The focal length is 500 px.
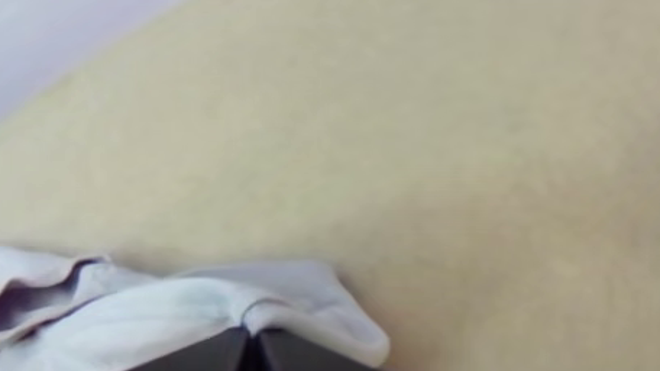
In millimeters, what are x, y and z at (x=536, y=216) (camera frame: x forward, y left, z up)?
(197, -87, -12)

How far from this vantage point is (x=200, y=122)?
30.9 centimetres

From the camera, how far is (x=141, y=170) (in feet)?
1.013

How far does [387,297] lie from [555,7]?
0.601 feet

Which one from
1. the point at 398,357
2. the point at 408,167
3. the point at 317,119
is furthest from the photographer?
the point at 317,119

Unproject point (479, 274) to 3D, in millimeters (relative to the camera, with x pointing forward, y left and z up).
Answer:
(194, -62, -35)

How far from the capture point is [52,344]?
0.232 metres

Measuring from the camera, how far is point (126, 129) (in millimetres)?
340

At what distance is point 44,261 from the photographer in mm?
286

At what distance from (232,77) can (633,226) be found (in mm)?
252

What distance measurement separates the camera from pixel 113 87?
38.1cm

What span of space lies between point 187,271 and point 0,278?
15.8cm

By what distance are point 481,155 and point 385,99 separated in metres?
0.064

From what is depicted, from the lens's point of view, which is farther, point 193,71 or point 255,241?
point 193,71

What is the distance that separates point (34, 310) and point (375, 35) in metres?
0.268

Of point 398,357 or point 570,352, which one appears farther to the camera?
point 398,357

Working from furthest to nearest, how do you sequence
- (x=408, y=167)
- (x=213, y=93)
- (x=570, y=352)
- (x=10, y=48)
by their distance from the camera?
(x=10, y=48)
(x=213, y=93)
(x=408, y=167)
(x=570, y=352)

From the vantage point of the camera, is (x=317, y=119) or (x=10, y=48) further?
(x=10, y=48)

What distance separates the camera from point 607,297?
168 millimetres

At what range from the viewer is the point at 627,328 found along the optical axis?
159mm

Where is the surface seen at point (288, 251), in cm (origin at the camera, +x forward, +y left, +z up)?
(23.5, 1.9, -3.1)

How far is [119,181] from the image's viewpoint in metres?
0.313

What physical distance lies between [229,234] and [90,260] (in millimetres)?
97
